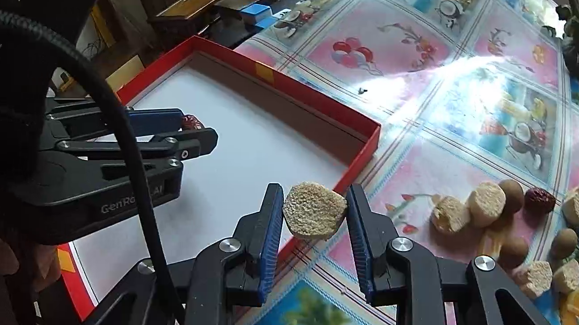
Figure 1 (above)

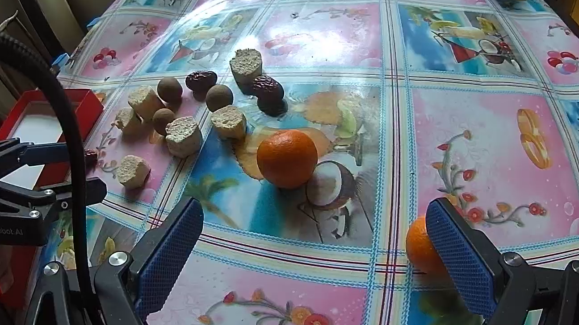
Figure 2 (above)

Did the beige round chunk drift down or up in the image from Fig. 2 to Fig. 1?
down
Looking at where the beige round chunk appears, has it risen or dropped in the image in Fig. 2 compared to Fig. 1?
risen
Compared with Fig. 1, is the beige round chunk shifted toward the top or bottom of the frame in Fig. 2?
top
